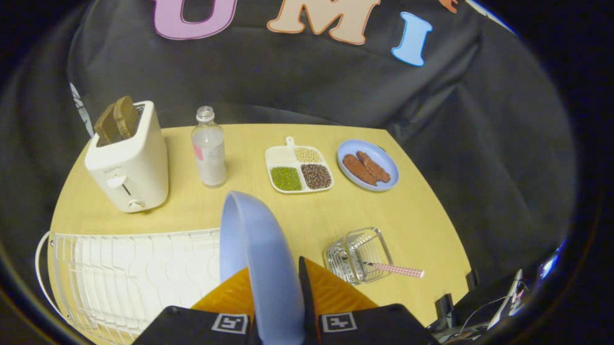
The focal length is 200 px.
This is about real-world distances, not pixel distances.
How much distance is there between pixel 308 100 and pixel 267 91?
16.6 centimetres

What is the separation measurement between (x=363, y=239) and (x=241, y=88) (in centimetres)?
67.7

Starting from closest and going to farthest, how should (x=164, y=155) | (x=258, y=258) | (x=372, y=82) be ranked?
(x=258, y=258)
(x=164, y=155)
(x=372, y=82)

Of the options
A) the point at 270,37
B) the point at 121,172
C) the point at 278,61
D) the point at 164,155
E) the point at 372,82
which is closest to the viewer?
the point at 121,172

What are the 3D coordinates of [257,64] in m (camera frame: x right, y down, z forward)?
(-0.160, -0.433, 0.587)

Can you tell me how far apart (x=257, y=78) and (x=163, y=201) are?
1.825ft

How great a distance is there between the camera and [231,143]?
0.549 metres

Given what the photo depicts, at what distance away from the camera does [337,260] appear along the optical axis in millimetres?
336

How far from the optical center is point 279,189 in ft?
1.489

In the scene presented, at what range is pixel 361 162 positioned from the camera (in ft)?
1.926

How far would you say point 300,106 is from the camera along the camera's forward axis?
0.767m

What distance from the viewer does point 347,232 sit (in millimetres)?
430

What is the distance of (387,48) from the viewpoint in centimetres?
58.4

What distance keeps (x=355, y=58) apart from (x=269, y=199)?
0.644 m

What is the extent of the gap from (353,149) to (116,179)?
0.619m

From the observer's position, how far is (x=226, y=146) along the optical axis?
537 millimetres

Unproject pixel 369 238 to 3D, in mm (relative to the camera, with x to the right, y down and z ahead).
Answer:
(117, 137, 340)

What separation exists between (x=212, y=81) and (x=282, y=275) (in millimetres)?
745

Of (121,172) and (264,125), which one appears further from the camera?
(264,125)

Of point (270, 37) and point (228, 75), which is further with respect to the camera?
point (228, 75)

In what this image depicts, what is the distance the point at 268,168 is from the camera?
0.492 metres

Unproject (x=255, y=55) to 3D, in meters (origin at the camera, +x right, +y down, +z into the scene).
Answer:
(-0.159, -0.459, 0.559)

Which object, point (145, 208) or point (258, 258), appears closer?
point (258, 258)
